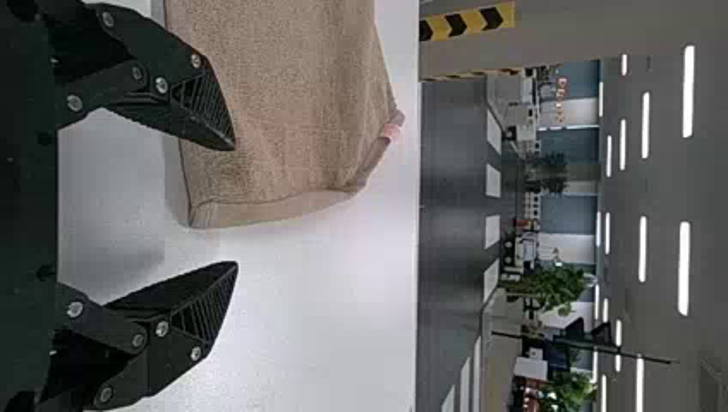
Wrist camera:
Operator: How much depth separates point (246, 172) from point (644, 344)?
1. 2038 cm 2. 1165 cm 3. 666 cm
Robot: 3. 666 cm
Operator: Along the viewing direction, how far away is point (454, 311)?
1. 278 cm 2. 175 cm 3. 441 cm 4. 700 cm
Robot: 3. 441 cm
Operator: Say which is more distant from the camera: point (582, 18) or point (277, 215).
1. point (582, 18) 2. point (277, 215)
Robot: 1. point (582, 18)
Operator: Which is farther away in this picture, point (354, 335) or point (679, 272)?
1. point (679, 272) 2. point (354, 335)
Robot: 1. point (679, 272)
Operator: Kindly provide the distance between point (679, 272) and point (277, 215).
1. 1220 cm 2. 682 cm
Robot: 2. 682 cm
